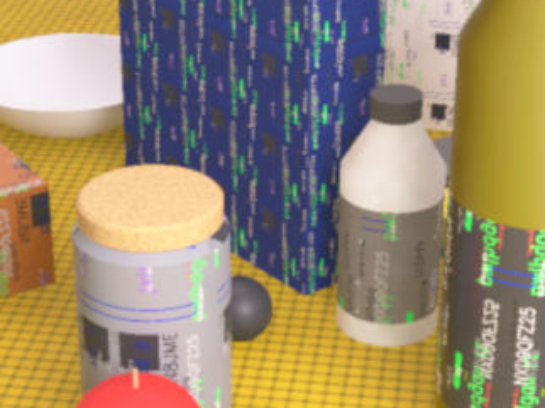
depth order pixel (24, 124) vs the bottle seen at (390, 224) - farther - Pixel (24, 124).
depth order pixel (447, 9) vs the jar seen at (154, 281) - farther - Pixel (447, 9).
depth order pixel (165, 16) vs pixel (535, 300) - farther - Pixel (165, 16).
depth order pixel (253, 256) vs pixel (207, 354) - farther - Pixel (253, 256).
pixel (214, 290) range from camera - 81.5 centimetres.
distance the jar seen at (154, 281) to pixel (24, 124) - 40.9 centimetres.
